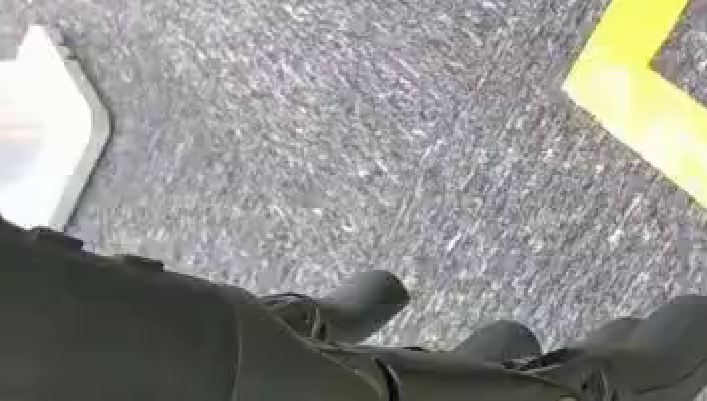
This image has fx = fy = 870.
How far into the scene is the point at (49,178), counting from the camera? Report lengths in centimetres. Just the number.
Answer: 126
How far into the scene is the point at (115,47), counting from the camera? Report lengths in centimetres. Just the number.
Answer: 124
How far into the scene is the point at (349,230), counting from the camera? Report lengths in centimetres. Just the number.
Answer: 89
How far into the scene is the point at (423,91), counting from the camera? Report lengths in centimetres. Just the number.
Answer: 83
How far into the scene is the point at (31,152), counting from the camera? Report lengths in centimetres. Just the number.
Answer: 126
